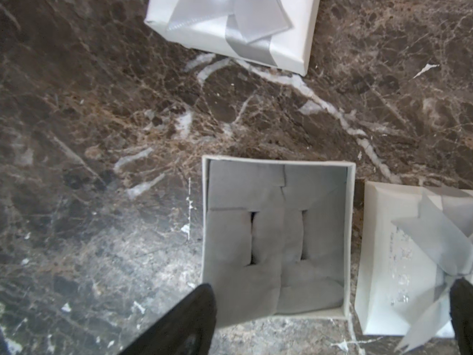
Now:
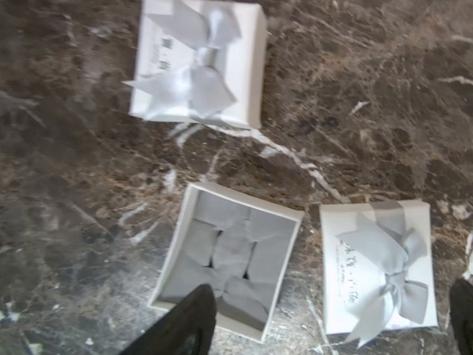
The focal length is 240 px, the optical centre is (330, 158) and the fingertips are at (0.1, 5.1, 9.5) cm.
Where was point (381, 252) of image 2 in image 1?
[443, 247]
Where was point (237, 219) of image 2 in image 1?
[272, 190]
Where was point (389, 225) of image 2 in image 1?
[457, 216]
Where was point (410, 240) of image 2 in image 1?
out of view
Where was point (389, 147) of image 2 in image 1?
[454, 124]
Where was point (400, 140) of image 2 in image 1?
[469, 118]
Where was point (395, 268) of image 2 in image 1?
[462, 269]
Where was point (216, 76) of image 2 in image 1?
out of view
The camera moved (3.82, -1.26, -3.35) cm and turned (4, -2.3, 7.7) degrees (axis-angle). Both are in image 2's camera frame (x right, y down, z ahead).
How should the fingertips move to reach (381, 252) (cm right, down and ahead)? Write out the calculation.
Same point in image 1: (443, 247)
Lens distortion: small
With the camera's turn undone = (443, 247) rotated by (-4, 2.3, -7.7) degrees = (471, 251)
Disparity in x = 471 − 381 = 90 px
Pixels from centre = 471 − 330 = 141 px
Depth = (focal length × move right − pixels from centre × move ahead) / disparity = (240 × 3.82 − 141 × (-3.35)) / 90 = (916.8 − (-472.35)) / 90 = 1389.15 / 90 = 15.4 cm
Right of the camera ≈ 3.2 cm
Down from the camera ≈ 5.6 cm
Offset = (right, down, depth) − fingertips = (3.2, 5.6, 15.4) − (0.1, 5.1, 9.5) = (3.1, 0.5, 5.9) cm
If I closed now, would that point be between the fingertips? no
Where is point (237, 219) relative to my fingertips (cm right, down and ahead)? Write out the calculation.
Same point in image 1: (272, 190)
Lens distortion: small
With the camera's turn undone = (272, 190) rotated by (-4, 2.3, -7.7) degrees = (287, 214)
Disparity in x = 287 − 237 = 50 px
Pixels from centre = 287 − 330 = -43 px
Depth = (focal length × move right − pixels from centre × move ahead) / disparity = (240 × 3.82 − (-43) × (-3.35)) / 50 = (916.8 − 144.05) / 50 = 772.75 / 50 = 15.5 cm
Right of the camera ≈ -6.1 cm
Down from the camera ≈ 3.7 cm
Offset = (right, down, depth) − fingertips = (-6.1, 3.7, 15.5) − (0.1, 5.1, 9.5) = (-6.2, -1.4, 6.0) cm
If I closed now, would that point be between the fingertips? no
